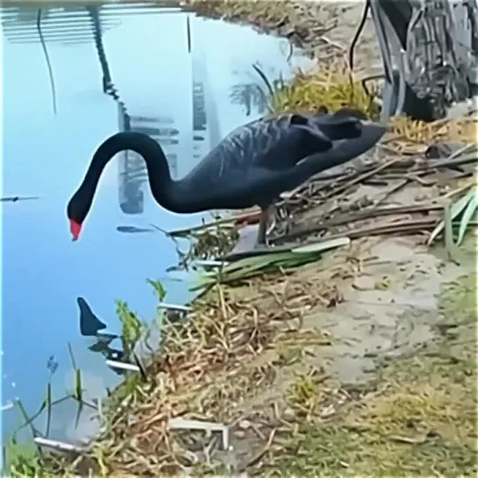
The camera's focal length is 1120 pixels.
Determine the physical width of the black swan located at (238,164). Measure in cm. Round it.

About 32 centimeters.

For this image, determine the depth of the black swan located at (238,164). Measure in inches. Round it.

Somewhere near 123 inches.

